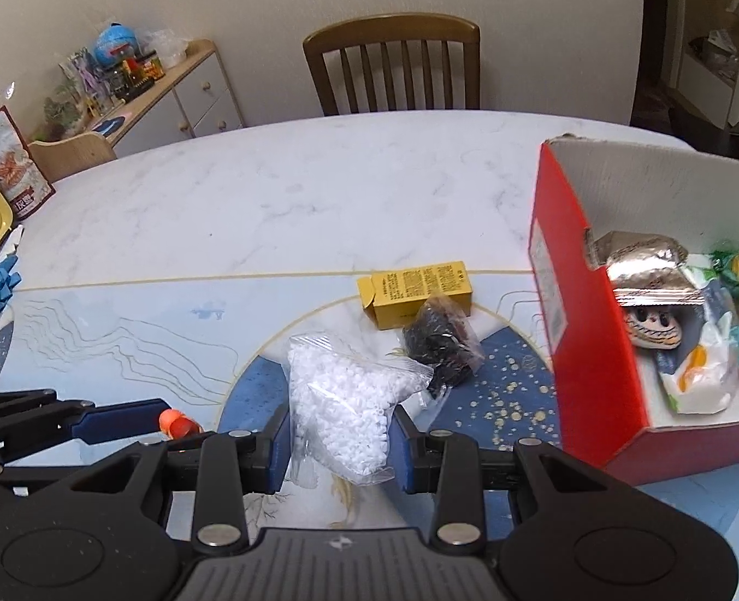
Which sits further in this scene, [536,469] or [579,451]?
[579,451]

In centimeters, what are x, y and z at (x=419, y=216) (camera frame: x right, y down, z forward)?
(4.7, -7.9, 38.0)

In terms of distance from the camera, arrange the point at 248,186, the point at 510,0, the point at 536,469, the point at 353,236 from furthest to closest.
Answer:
the point at 510,0, the point at 248,186, the point at 353,236, the point at 536,469

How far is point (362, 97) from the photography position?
104.8 cm

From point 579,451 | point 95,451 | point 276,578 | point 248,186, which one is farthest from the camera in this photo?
point 248,186

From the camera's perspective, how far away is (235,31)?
0.953m

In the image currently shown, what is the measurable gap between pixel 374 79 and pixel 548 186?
0.930m

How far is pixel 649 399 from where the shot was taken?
229mm

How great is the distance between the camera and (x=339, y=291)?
335mm

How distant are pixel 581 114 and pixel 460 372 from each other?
1206 millimetres

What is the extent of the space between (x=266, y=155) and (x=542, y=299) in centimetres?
38.4

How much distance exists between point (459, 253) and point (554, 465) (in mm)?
276

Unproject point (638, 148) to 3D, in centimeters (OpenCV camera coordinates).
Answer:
(20.1, -11.4, 24.0)

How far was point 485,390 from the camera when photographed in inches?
10.31

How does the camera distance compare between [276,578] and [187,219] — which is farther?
[187,219]

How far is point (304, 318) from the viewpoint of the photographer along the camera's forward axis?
32.1cm

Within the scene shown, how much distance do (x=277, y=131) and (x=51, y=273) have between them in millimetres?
380

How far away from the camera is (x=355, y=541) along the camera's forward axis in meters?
0.054

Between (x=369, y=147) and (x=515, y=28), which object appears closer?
(x=369, y=147)

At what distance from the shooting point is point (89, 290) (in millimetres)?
394

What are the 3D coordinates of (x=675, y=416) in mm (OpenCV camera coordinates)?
(215, 76, 216)

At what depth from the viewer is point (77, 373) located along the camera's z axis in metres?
0.320

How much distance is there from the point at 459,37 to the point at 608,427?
97.1 centimetres
